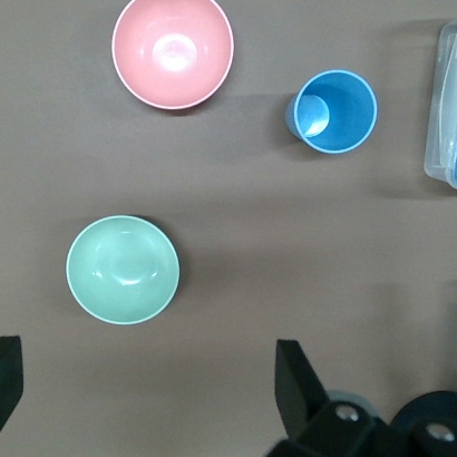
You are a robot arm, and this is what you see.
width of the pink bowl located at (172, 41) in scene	13.8cm
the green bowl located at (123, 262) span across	13.7cm
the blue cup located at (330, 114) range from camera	53.0cm
